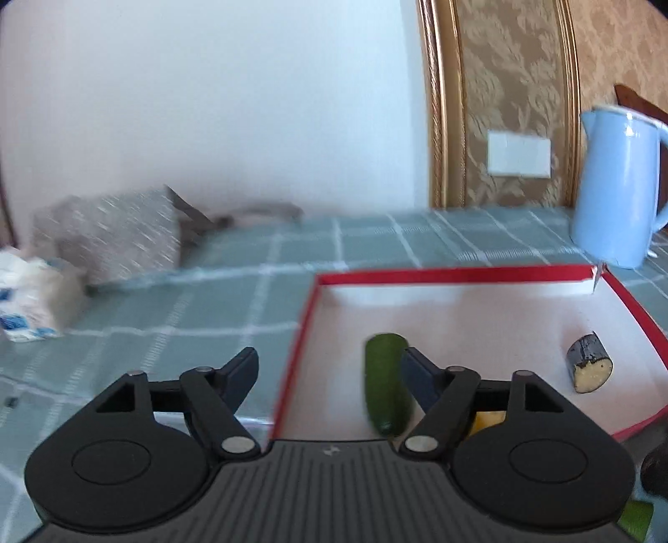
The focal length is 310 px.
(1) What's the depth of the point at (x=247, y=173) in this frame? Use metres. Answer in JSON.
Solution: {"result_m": 0.632}
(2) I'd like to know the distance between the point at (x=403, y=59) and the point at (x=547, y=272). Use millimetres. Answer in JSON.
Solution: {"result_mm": 520}
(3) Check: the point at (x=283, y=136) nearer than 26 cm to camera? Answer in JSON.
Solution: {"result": false}
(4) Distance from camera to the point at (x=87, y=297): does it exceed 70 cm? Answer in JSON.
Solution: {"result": false}
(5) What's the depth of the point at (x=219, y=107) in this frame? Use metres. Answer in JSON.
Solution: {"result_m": 0.559}
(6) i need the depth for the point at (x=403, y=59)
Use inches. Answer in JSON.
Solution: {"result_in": 20.5}
